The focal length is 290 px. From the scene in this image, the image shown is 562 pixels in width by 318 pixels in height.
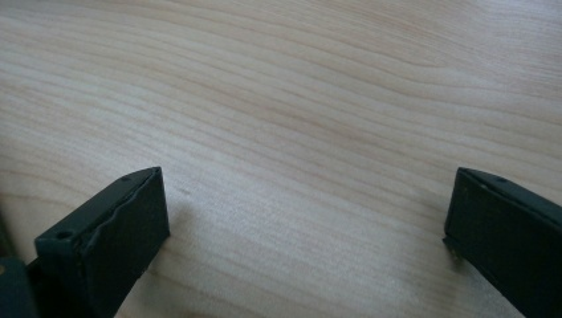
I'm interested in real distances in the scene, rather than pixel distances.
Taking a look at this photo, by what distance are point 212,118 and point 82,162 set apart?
0.051 m

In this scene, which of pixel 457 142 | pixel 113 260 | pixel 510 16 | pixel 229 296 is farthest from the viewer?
pixel 510 16

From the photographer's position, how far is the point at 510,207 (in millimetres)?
64

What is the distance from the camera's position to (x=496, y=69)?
126 mm

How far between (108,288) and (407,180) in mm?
95

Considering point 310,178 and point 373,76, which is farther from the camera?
point 373,76

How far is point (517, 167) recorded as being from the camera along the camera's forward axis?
0.346 feet

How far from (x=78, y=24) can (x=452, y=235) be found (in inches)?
7.29

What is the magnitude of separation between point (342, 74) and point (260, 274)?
88 mm

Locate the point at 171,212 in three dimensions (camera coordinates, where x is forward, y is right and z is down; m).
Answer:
(0.098, -0.037, 0.018)

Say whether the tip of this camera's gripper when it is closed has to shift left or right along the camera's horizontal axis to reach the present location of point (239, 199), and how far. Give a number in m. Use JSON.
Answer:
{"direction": "left", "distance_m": 0.023}

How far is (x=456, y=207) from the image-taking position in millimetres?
79

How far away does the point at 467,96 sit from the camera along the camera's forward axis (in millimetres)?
120

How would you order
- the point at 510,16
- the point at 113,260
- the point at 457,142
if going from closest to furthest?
1. the point at 113,260
2. the point at 457,142
3. the point at 510,16

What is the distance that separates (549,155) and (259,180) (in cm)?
10.9

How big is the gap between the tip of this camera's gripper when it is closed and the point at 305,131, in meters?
0.017

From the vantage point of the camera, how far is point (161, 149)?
10.9 centimetres

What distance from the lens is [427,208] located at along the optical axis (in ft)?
0.324

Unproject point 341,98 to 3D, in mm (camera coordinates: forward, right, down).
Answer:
(119, 25, -25)

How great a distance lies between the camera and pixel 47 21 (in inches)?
5.58

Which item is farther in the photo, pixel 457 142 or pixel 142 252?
pixel 457 142

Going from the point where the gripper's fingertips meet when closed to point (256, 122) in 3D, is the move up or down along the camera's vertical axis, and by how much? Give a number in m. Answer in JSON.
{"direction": "up", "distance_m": 0.021}

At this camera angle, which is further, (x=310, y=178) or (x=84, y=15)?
(x=84, y=15)

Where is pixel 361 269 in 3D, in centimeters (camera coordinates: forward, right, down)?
(9.0, 2.5, 3.5)

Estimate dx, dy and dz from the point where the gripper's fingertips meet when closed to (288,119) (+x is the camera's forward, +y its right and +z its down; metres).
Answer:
(0.003, -0.006, -0.022)

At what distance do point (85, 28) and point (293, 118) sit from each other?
0.114 metres

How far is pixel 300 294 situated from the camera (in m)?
0.087
